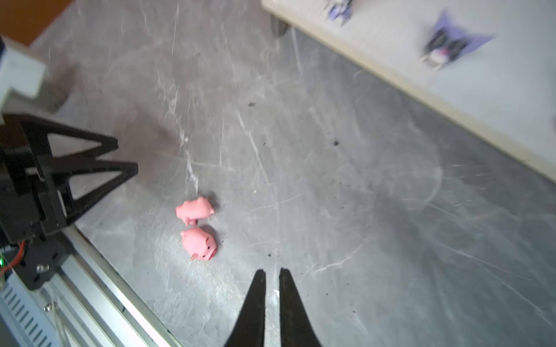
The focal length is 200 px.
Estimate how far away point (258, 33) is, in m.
0.343
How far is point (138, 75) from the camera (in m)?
0.347
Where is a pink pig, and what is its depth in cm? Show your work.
Location: (197, 241)
Endpoints: (194, 228), (203, 259)
Size in the image = √((203 - 194)² + (259 - 228)²) = 32 px
True size ≈ 4.0 cm
Depth = focal length · true size / size in the image = 200 · 4.0 / 32 = 25.0 cm
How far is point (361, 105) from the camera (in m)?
0.295
